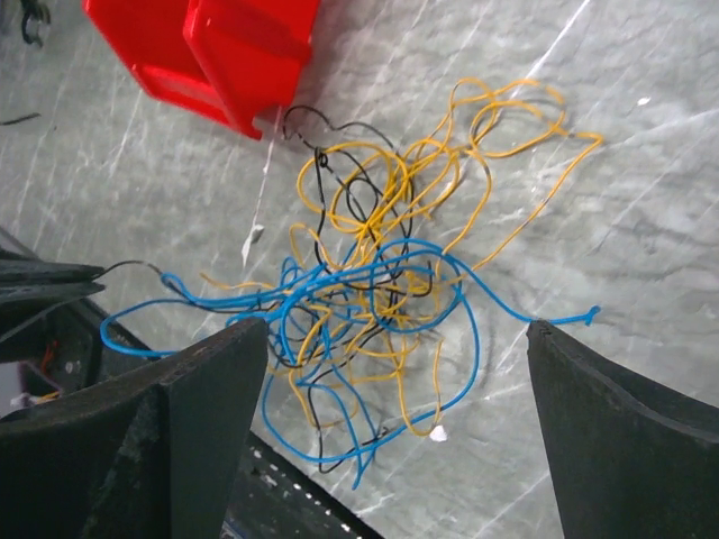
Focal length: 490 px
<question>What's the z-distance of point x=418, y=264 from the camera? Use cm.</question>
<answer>25.3 cm.</answer>
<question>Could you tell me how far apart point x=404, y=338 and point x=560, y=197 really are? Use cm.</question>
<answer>10.8 cm.</answer>
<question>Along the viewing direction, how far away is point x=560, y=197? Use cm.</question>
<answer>20.8 cm.</answer>
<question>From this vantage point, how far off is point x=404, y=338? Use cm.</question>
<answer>26.1 cm.</answer>
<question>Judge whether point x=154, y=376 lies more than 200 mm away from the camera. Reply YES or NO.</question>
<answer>NO.</answer>
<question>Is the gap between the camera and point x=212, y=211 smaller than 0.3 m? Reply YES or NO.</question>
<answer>NO.</answer>
